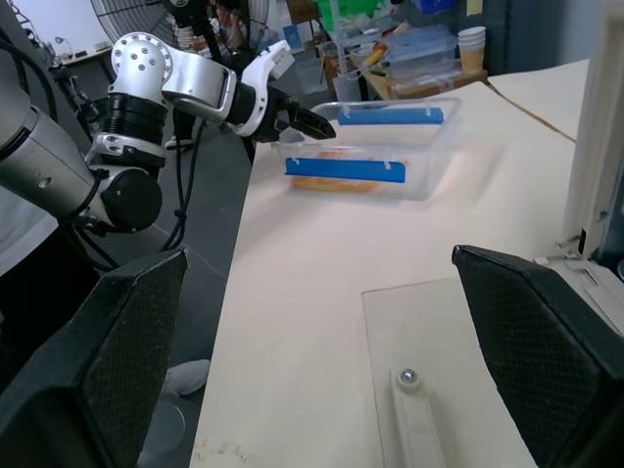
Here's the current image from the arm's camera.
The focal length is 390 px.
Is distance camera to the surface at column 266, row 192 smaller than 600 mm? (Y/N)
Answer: Y.
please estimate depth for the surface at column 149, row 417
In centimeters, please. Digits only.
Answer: 7.4
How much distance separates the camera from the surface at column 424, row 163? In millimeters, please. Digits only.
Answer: 364
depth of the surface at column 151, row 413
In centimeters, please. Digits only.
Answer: 7.5
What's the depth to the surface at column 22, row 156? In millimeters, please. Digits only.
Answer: 288
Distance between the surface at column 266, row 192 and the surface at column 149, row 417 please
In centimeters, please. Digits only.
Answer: 41.3
